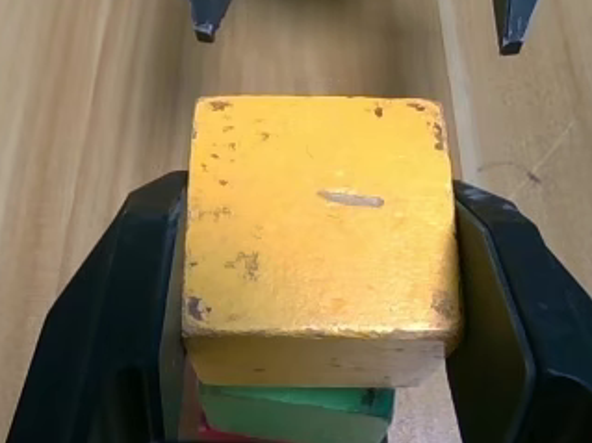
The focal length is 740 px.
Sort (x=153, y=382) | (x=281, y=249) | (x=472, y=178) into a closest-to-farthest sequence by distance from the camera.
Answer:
(x=153, y=382), (x=281, y=249), (x=472, y=178)

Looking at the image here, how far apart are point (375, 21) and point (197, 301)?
8.69 inches

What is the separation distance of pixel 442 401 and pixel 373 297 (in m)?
0.13

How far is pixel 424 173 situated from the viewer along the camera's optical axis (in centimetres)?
10.8

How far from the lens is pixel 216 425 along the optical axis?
0.15 metres

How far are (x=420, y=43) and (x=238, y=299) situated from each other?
8.45 inches

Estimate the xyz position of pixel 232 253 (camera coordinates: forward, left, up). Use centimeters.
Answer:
(10.2, 0.9, -0.4)

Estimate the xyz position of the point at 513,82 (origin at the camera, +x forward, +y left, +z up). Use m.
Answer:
(0.279, -0.082, 0.053)

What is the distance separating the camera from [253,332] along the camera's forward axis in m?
0.10

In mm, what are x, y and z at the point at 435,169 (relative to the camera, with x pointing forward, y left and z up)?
(108, -20, 8)

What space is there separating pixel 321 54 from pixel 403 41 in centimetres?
3.4

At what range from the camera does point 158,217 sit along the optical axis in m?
0.10

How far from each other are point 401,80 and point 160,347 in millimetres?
216

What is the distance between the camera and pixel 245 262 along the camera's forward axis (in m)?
0.10

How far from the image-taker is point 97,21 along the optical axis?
293 mm

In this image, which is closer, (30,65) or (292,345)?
(292,345)

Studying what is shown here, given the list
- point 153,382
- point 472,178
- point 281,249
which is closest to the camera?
point 153,382

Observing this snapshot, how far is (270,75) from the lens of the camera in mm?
281

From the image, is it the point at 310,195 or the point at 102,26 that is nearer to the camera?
the point at 310,195

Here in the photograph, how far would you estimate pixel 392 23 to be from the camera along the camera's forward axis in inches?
11.58

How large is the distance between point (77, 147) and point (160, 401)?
19.9 cm

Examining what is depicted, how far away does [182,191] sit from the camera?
0.353ft
